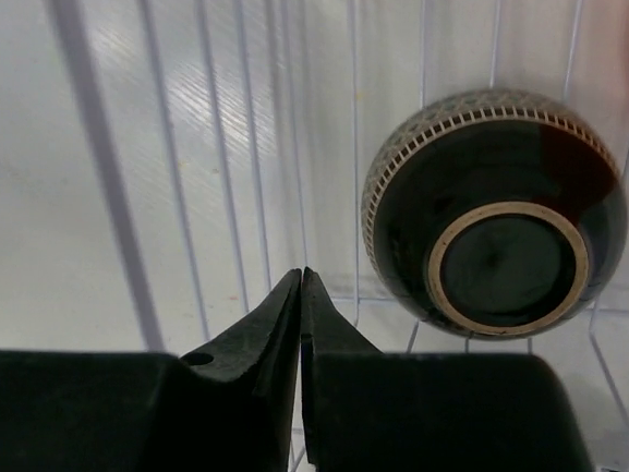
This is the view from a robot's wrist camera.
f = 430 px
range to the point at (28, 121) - 259 mm
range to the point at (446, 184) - 155 mm
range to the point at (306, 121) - 227 mm
